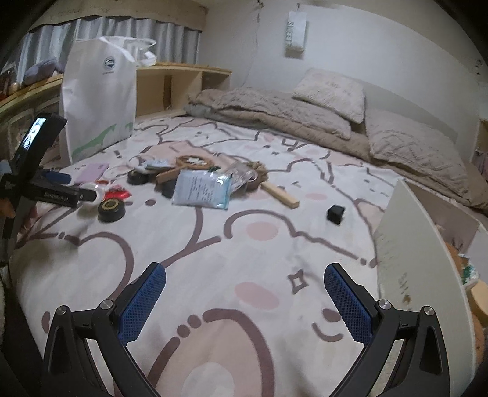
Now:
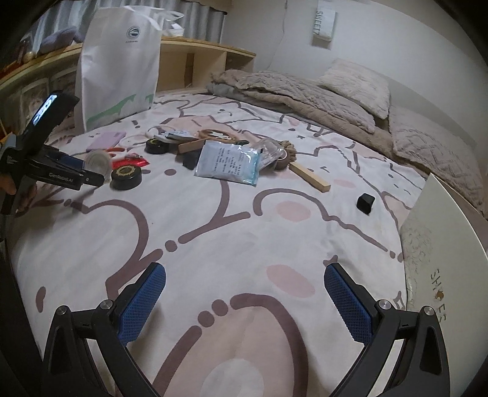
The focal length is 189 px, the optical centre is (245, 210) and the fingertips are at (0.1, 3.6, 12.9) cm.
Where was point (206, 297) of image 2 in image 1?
[183, 313]
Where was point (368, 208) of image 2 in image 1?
[338, 218]
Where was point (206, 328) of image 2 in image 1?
[183, 338]
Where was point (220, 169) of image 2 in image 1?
[194, 197]
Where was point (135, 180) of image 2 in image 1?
[119, 212]
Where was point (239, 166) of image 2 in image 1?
[211, 193]
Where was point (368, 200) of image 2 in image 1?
[338, 211]
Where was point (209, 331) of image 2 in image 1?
[185, 340]
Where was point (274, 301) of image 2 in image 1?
[241, 314]
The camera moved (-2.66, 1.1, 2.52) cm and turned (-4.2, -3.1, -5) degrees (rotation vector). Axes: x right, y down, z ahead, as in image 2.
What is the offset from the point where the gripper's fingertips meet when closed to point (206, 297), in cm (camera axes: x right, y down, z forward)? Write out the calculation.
In image 1: (183, 313)
Lens distortion: too large to triangulate
Estimated depth ≈ 13.6 cm
Right of the camera ≈ -3.1 cm
Down from the camera ≈ 6.9 cm
From the fingertips = (right, down, depth) - fingertips = (-3.1, 6.9, 13.6) - (0.1, 3.6, 12.9) = (-3.2, 3.3, 0.7) cm
Between the fingers? no
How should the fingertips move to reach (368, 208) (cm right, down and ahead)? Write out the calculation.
In image 1: (338, 218)
Lens distortion: too large to triangulate
Estimated depth ≈ 25.3 cm
Right of the camera ≈ 19.4 cm
Down from the camera ≈ -0.4 cm
From the fingertips = (right, down, depth) - fingertips = (19.4, -0.4, 25.3) - (0.1, 3.6, 12.9) = (19.3, -4.0, 12.4) cm
Between the fingers? no
